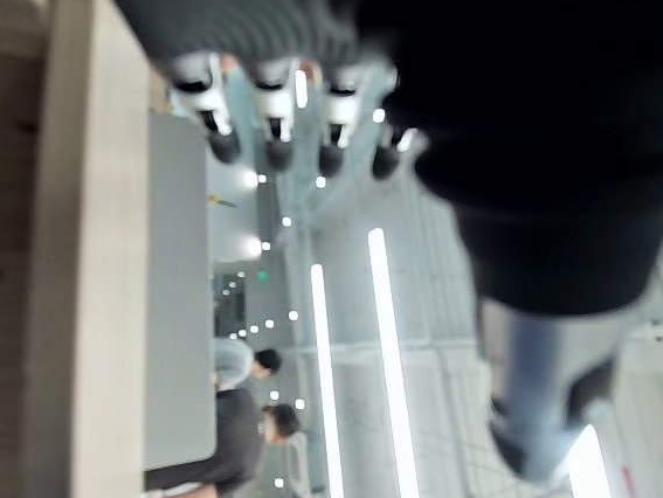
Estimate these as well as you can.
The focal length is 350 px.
What's the depth of pixel (x=358, y=61) in this frame?
[A] 7.2 in
[B] 3.9 in
Answer: B
Does the gap between the lens and pixel (x=117, y=381) exceed 10 in?
[A] Yes
[B] No
Answer: B
What distance separates pixel (x=135, y=374) from the camera?
[A] 6.9 in
[B] 3.2 in
[C] 14.6 in
[D] 31.1 in
Answer: A
Find out if pixel (x=130, y=379) is farther than 3 in from the camera
[A] No
[B] Yes
Answer: B
Give the depth of pixel (x=98, y=201) relative to the camera.
[A] 17.1 in
[B] 3.3 in
[C] 9.9 in
[D] 5.7 in
Answer: D
In this picture, how far from the camera is pixel (x=34, y=468)?
[A] 9.1 in
[B] 4.3 in
[C] 1.0 in
[D] 2.0 in
Answer: B
